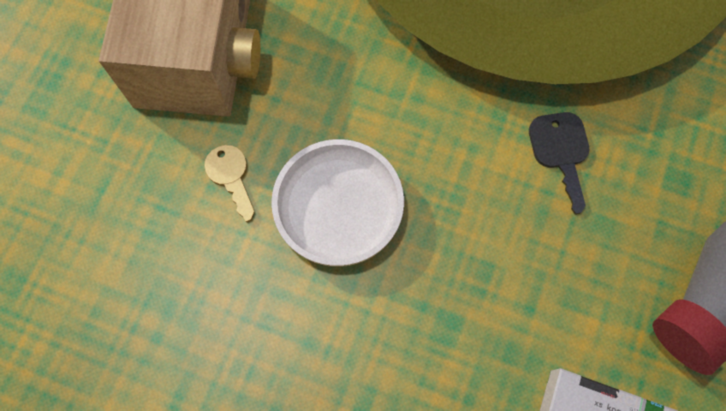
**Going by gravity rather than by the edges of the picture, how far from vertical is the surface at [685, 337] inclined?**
~0 degrees

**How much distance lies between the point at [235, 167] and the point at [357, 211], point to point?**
~6 cm

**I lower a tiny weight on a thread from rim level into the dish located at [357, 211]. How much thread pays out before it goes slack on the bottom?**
~1 cm

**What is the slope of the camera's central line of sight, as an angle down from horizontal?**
~73 degrees

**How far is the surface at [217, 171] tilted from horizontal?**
~0 degrees

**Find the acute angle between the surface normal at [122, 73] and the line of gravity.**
~90 degrees

